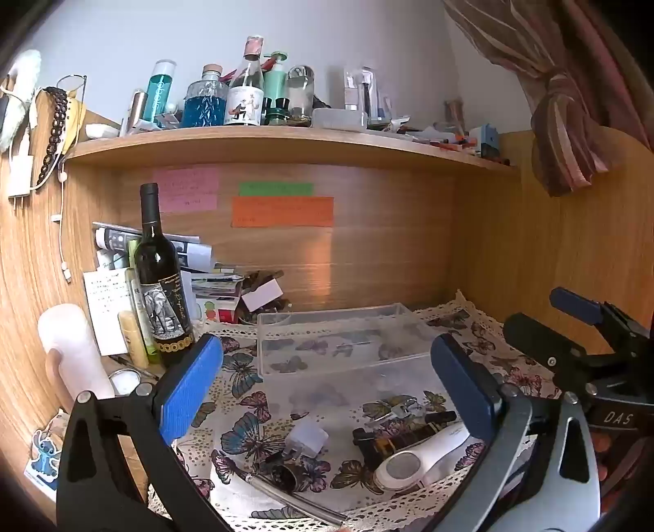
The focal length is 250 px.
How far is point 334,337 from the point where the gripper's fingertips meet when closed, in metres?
0.343

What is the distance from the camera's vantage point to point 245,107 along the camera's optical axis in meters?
0.258

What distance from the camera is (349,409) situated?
11.04 inches

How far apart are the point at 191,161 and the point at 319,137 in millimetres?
263

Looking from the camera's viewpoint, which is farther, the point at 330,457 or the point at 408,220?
the point at 408,220

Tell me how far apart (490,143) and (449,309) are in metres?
0.387

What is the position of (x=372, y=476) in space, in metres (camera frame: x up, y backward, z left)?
(-0.214, -0.183, -0.045)

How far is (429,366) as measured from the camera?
1.203ft

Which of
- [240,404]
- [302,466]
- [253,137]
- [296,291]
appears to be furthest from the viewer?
[296,291]

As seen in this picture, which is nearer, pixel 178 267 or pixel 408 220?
pixel 178 267

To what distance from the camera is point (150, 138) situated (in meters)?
0.213

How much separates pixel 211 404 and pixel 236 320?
172 millimetres

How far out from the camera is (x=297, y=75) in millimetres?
327

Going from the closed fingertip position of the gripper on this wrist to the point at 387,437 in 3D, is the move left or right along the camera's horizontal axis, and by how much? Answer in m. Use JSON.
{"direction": "right", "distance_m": 0.070}

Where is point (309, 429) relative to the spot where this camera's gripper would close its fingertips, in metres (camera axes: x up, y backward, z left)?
(-0.134, -0.087, 0.018)

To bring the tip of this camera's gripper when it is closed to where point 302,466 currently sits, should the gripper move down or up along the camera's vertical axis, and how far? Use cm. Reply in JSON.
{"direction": "down", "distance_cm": 17.4}

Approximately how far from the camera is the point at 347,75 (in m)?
0.398

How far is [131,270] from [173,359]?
0.492 feet

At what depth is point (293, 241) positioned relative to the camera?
505 mm

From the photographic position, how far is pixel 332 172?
1.596ft

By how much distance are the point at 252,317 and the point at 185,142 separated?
0.311m

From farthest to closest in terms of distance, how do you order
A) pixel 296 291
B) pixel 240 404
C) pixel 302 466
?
pixel 296 291 → pixel 240 404 → pixel 302 466

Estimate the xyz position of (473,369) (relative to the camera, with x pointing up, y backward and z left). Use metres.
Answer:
(-0.038, -0.074, -0.052)

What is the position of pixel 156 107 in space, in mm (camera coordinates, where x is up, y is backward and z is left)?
(254, -276, 278)

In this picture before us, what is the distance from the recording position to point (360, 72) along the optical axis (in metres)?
0.401

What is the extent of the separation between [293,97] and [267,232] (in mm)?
261

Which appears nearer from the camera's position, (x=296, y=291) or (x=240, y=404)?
(x=240, y=404)
